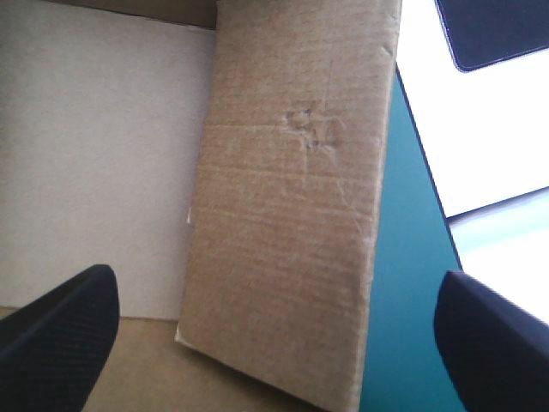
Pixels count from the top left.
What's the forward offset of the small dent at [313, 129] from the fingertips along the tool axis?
8 centimeters
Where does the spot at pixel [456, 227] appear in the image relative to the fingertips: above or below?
above
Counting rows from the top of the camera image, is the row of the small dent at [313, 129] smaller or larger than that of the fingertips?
smaller
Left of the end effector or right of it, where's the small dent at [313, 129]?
right
